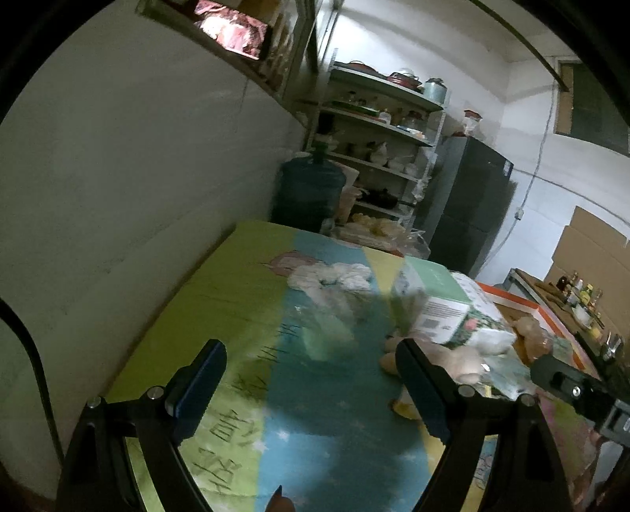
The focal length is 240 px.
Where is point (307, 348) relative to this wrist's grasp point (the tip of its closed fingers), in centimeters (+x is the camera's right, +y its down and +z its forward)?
(-0.5, 3.4, 8.7)

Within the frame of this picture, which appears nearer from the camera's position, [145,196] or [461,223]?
[145,196]

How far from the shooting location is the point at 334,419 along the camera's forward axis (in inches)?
6.26

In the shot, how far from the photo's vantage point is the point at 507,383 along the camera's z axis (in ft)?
0.551

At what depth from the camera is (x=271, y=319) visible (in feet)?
0.784

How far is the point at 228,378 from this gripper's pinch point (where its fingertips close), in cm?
9.0

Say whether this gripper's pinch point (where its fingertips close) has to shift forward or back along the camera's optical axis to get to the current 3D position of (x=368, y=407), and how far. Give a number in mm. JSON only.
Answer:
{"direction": "forward", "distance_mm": 42}

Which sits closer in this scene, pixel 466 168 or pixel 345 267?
pixel 345 267

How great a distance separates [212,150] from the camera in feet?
0.838

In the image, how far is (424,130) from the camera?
1.735 metres

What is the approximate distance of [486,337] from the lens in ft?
0.708

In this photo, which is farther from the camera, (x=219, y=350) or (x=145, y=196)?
(x=145, y=196)

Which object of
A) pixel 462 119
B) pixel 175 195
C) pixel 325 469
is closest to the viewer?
pixel 325 469

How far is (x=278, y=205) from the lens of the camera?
0.965 meters

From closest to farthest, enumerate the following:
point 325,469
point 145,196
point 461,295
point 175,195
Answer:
point 325,469
point 145,196
point 175,195
point 461,295

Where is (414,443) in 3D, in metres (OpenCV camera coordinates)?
(0.082, 0.135, 0.146)

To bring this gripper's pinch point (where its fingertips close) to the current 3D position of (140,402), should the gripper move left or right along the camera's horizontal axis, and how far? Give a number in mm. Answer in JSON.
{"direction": "left", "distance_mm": 58}

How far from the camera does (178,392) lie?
6.6 centimetres

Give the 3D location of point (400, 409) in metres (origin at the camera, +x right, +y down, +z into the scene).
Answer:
(0.072, 0.111, 0.168)

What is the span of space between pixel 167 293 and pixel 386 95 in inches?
91.72

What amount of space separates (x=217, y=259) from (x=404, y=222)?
199.2 cm

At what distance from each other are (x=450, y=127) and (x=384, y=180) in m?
0.952

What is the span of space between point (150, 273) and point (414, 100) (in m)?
2.263

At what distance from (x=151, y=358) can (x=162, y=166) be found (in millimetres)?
164

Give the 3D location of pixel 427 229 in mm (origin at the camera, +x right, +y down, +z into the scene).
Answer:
(1007, -399, 1942)

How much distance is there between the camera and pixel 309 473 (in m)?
0.119

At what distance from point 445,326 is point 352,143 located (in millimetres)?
2030
